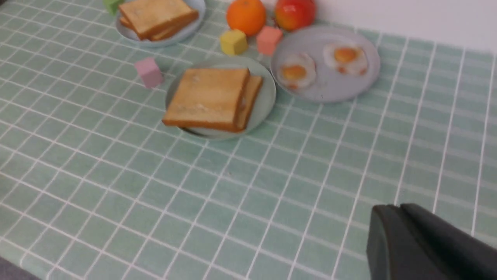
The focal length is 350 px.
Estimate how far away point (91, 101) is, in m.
0.630
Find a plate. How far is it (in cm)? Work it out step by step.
Position in the image: (335, 88)
Edges: (273, 55), (378, 75)
Span in the image = √((378 − 273)² + (75 − 55)²) = 107 px
Real span ≈ 18.4 cm
Depth = focal length × real span ÷ span in the image = 350 × 18.4 ÷ 107 = 60.2 cm
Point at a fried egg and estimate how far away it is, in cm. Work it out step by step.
Position in the image: (344, 55)
Edges: (323, 56), (367, 61)
Span in the image = √((367 − 323)² + (61 − 56)²) = 44 px
Real span ≈ 7.5 cm
Depth = focal length × real span ÷ span in the image = 350 × 7.5 ÷ 44 = 59.7 cm
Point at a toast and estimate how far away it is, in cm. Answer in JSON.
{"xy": [204, 106], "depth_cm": 54.1}
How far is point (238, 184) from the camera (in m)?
0.508
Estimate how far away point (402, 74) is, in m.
0.599
